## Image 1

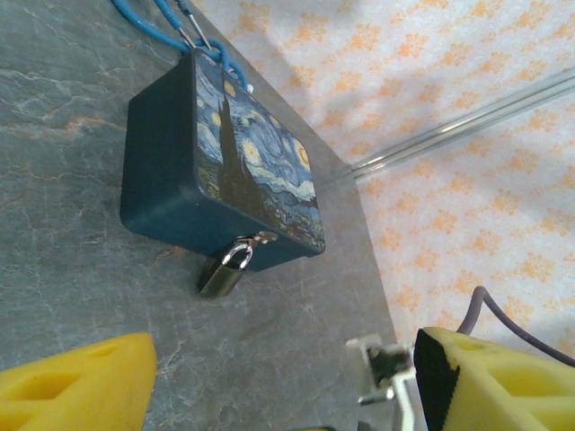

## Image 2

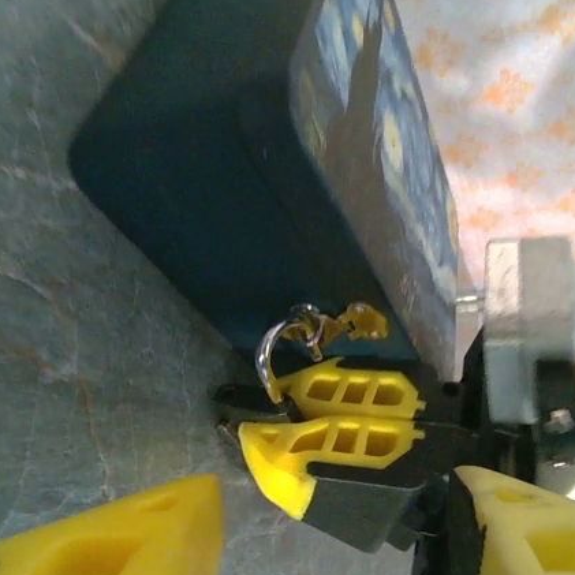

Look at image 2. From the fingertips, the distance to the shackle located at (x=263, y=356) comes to 8.7 cm.
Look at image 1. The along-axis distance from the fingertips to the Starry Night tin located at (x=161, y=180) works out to 14.3 cm.
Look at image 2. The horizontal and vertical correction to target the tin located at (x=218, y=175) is 3.3 cm left and 4.0 cm up.
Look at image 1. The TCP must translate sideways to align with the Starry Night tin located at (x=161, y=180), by 8.1 cm left.
